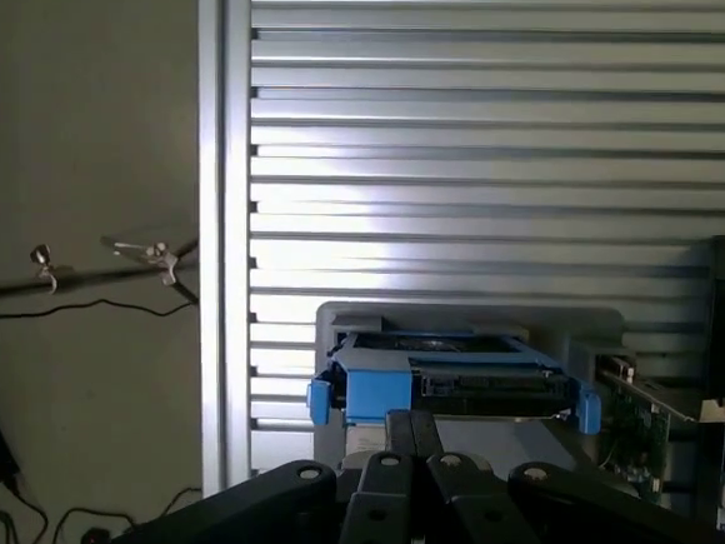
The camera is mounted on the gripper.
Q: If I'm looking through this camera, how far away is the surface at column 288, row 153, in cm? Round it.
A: 35
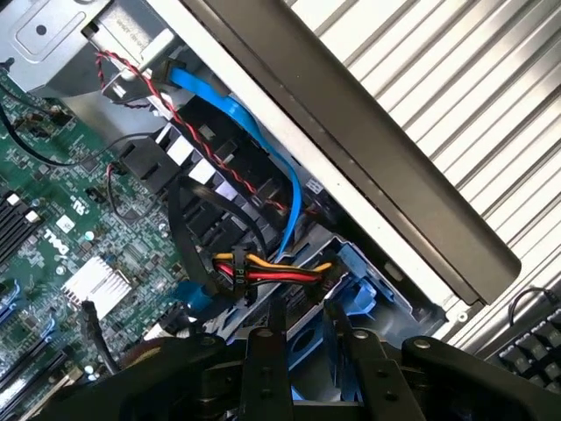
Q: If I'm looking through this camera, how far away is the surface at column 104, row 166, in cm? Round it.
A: 31
